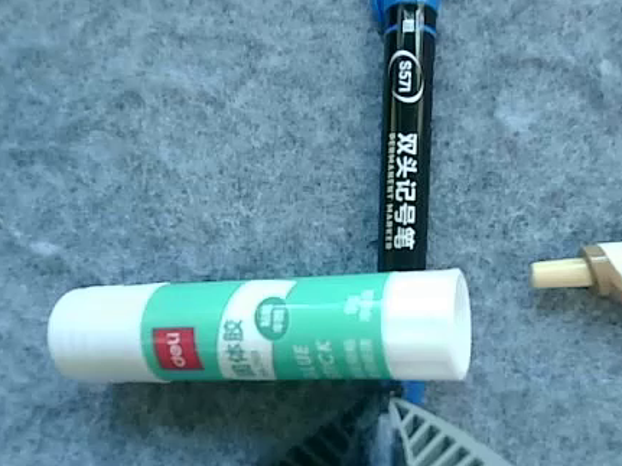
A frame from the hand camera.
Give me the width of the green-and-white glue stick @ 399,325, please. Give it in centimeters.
1.9 centimeters.
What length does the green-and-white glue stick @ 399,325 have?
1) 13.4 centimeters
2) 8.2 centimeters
2) 8.2 centimeters
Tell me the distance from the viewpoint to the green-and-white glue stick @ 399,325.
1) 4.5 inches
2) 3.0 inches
1) 4.5 inches
